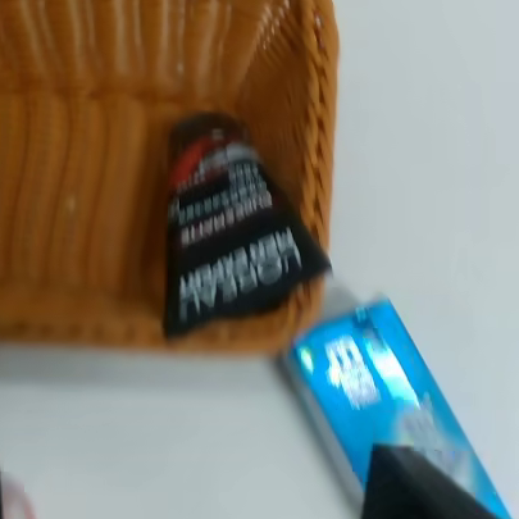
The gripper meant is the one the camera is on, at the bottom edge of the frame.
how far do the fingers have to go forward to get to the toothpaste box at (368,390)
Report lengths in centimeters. 22.9cm
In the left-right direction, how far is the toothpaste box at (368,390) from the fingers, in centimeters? right by 9.3cm
